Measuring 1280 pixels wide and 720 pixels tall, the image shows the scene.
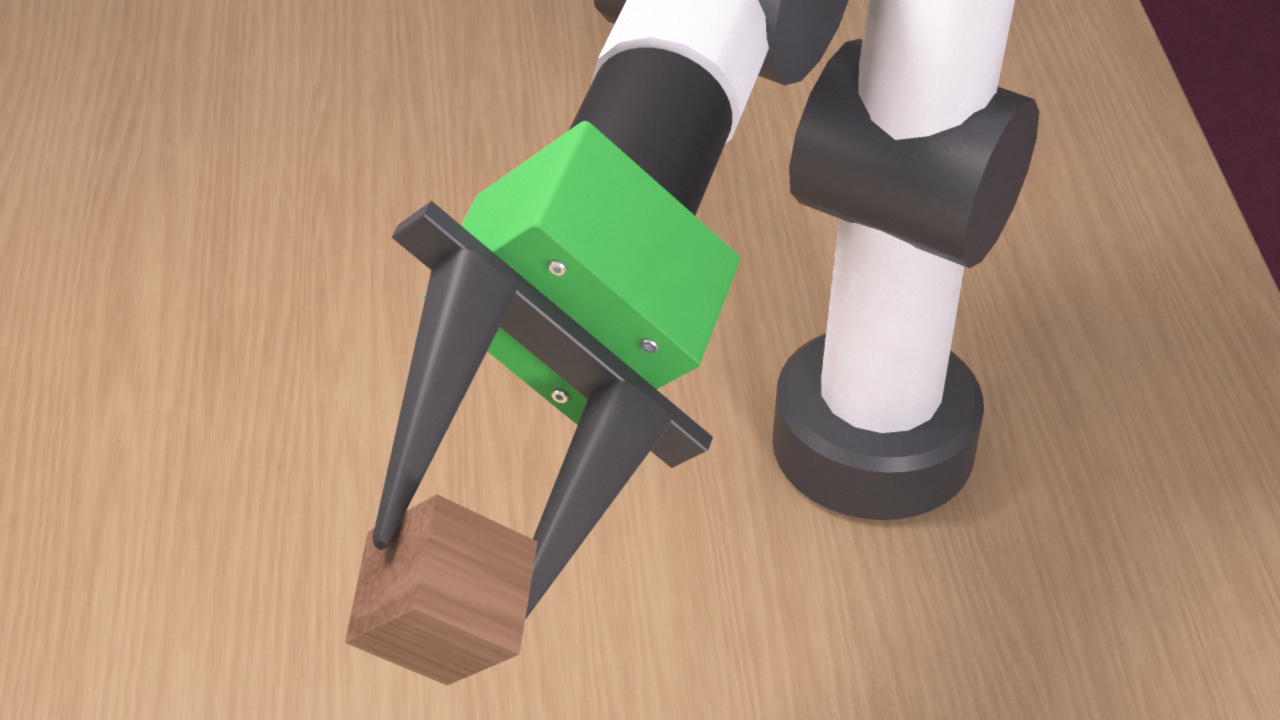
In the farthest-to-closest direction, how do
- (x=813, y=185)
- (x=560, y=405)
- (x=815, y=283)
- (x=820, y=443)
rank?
(x=815, y=283), (x=820, y=443), (x=813, y=185), (x=560, y=405)

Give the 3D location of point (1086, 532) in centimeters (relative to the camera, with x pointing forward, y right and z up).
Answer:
(80.9, 17.3, -6.7)

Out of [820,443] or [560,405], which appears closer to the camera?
[560,405]

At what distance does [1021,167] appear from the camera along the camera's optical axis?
0.736 metres

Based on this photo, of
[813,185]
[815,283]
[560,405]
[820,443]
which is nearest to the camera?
[560,405]

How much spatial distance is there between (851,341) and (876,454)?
0.153 ft

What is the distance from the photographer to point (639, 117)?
0.598 metres

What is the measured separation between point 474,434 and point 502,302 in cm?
29.5

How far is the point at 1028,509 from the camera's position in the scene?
2.680 ft

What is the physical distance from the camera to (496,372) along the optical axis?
2.842 feet

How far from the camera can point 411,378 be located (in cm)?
53.5

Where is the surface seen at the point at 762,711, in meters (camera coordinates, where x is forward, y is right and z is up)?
(0.745, 0.044, -0.125)

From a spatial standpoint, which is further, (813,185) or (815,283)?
(815,283)

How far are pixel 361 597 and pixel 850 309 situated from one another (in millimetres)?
300

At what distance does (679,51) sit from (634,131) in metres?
0.040

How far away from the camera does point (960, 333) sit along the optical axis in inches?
34.98

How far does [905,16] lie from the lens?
0.676m

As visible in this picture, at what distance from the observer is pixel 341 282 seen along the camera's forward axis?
904mm

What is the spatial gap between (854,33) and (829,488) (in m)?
0.325

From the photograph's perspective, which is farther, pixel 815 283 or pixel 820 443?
pixel 815 283

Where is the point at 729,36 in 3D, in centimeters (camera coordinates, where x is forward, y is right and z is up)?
(62.8, 2.7, 9.7)

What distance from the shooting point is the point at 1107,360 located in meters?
0.878

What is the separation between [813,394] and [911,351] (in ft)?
0.185
